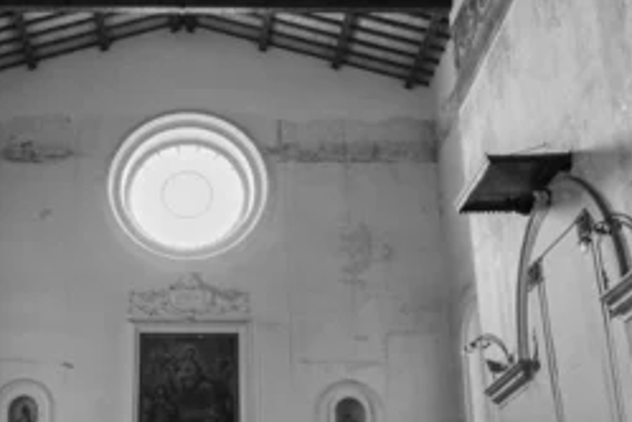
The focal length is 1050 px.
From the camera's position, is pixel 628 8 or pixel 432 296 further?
pixel 432 296

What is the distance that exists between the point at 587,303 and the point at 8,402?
8.90 metres

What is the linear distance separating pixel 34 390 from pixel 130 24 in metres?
5.99

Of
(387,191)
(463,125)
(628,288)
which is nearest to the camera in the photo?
(628,288)

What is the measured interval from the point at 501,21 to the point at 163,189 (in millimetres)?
7050

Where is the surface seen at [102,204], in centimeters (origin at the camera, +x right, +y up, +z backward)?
(-330, 10, -1603)

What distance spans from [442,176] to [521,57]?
5.40 m

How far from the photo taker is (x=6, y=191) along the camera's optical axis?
15914 millimetres

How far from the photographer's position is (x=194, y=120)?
54.7 feet

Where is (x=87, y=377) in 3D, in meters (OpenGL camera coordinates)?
(-3.33, -2.43, -15.08)

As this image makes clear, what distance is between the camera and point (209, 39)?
56.3 feet

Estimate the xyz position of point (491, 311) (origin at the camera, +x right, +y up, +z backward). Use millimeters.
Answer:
(1984, -1153, -12481)

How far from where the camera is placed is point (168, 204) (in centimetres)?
1700

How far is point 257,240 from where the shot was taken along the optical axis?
16.1 metres

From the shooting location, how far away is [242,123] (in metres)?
16.7

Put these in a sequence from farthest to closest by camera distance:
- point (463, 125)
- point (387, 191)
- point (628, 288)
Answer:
point (387, 191)
point (463, 125)
point (628, 288)

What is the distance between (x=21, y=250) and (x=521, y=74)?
8.21 m

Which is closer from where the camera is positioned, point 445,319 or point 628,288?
point 628,288

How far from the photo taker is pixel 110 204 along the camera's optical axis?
52.5ft

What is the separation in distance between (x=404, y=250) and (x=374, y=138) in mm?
1891

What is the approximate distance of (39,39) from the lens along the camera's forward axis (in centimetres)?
1609

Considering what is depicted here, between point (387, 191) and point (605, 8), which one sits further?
point (387, 191)

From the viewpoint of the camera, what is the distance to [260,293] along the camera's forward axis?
15803 mm
